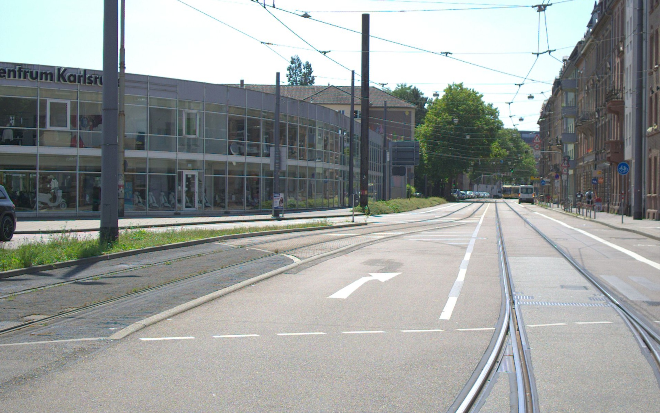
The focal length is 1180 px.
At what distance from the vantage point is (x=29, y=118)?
6157 centimetres

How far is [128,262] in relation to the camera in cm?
2329

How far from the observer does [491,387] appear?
368 inches

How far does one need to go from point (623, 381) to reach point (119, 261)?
14.7 metres

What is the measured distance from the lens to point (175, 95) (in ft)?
203

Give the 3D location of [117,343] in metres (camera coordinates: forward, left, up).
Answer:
(11.14, 1.99, -1.32)

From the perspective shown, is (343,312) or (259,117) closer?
(343,312)

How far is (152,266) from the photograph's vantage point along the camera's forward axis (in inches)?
887

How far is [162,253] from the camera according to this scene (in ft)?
84.4

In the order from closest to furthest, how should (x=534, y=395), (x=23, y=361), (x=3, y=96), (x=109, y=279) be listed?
(x=534, y=395) < (x=23, y=361) < (x=109, y=279) < (x=3, y=96)

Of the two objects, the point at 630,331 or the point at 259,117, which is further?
the point at 259,117

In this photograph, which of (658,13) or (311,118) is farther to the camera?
(311,118)

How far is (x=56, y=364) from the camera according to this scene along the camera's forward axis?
32.1 ft

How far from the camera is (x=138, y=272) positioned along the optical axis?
2067 cm

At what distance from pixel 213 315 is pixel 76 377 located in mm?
4575

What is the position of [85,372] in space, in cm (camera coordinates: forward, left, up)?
(949, 196, -136)

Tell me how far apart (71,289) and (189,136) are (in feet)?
151

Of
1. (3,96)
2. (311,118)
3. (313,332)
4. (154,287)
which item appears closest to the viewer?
(313,332)

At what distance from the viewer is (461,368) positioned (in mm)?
10345

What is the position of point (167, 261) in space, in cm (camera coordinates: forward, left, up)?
(2371, 323, -119)

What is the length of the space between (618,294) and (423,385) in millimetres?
9768

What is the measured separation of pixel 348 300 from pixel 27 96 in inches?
1720

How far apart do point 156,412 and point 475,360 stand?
3.81 m
